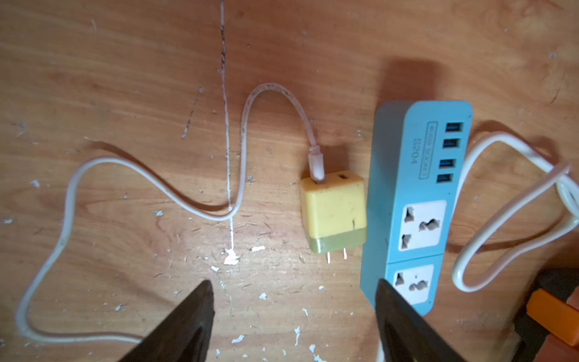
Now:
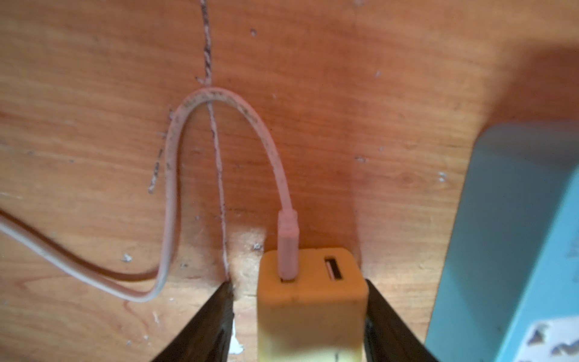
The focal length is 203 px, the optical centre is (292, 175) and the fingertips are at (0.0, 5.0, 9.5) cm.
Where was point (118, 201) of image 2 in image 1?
[161, 145]
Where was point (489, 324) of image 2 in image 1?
[385, 213]
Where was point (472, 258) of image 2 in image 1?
[378, 180]
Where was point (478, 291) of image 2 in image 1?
[381, 199]
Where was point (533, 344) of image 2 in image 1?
[408, 221]
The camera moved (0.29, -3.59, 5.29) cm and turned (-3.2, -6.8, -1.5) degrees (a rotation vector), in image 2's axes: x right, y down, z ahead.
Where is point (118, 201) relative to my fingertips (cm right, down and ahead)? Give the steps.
Same point in image 1: (161, 145)
Lens distortion: small
With the camera's turn undone = (161, 145) rotated by (3.2, 6.8, 1.5) degrees = (193, 133)
Parallax in x = 193 - 118 = 75 px
Pixels from centre = 193 - 292 = -99 px
Depth = (focal length · move right - pixels from centre · move ahead) / parallax = (203 · 0.29 - (-99) · 5.29) / 75 = (58.87 - (-523.71)) / 75 = 582.58 / 75 = 7.8 cm
Right of the camera = (x - centre x) · depth / focal length = (118 - 292) · 7.8 / 203 = -6.7 cm
Down from the camera = (y - centre y) · depth / focal length = (201 - 175) · 7.8 / 203 = 1.0 cm
From the fingertips = (right, down, depth) - fingertips = (-6.7, 1.0, 7.8) - (0.0, 5.0, 9.5) = (-6.7, -4.0, -1.7) cm
Would closing now pinch that exact spot? no
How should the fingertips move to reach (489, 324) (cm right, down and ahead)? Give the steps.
Same point in image 1: (385, 213)
Lens distortion: small
With the camera's turn undone = (385, 213) rotated by (3.2, 6.8, 1.5) degrees = (414, 206)
Parallax in y = 206 - 324 = -118 px
Pixels from centre = 206 - 175 = 31 px
Depth = (focal length · move down - pixels from centre · move ahead) / parallax = (203 · (-3.59) - 31 · 5.29) / (-118) = (-728.77 - 163.99) / (-118) = -892.76 / (-118) = 7.6 cm
Right of the camera ≈ 7.4 cm
Down from the camera ≈ 5.2 cm
From the fingertips = (right, down, depth) - fingertips = (7.4, 5.2, 7.6) - (0.0, 5.0, 9.5) = (7.4, 0.2, -1.9) cm
Would closing now pinch that exact spot? no
